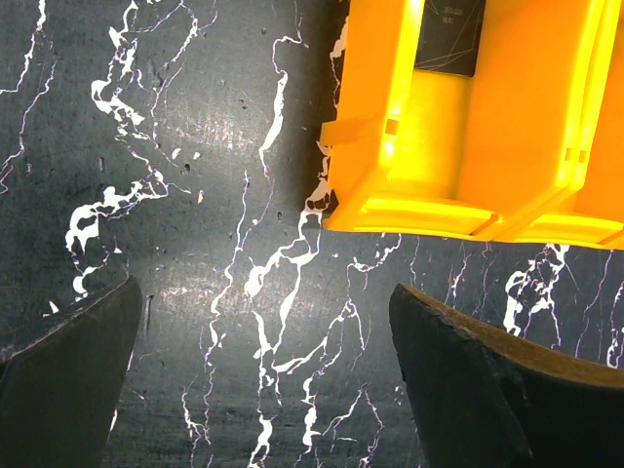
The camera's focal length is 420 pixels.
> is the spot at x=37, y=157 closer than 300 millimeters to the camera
Yes
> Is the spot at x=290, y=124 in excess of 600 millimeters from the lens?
No
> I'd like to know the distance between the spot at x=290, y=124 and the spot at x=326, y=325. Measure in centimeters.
Looks like 13.6 centimeters.
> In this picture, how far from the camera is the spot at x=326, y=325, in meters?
It's 0.292 meters away.
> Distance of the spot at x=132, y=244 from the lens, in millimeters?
Depth: 233 millimeters.
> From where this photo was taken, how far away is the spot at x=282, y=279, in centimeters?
27.4 centimeters or so.
